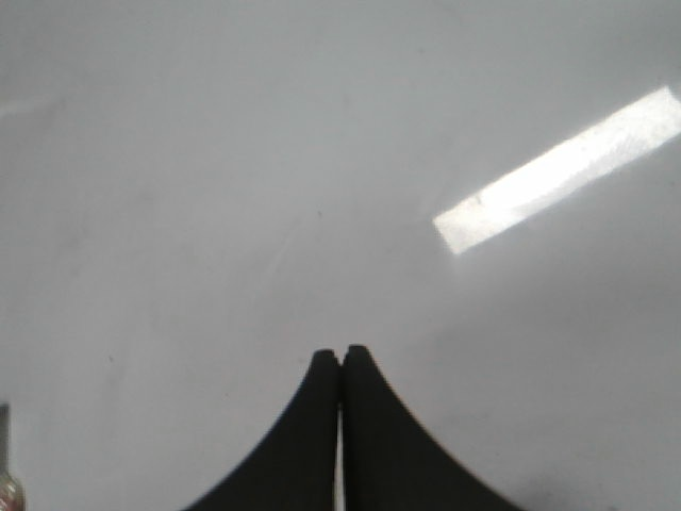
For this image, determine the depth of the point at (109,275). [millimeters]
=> 320 mm
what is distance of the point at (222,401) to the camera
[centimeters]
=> 24.8 cm
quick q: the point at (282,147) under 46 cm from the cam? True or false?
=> true
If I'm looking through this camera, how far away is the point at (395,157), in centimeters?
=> 23.3 cm
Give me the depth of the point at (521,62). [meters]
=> 0.213 m
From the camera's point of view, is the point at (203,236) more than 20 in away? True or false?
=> false
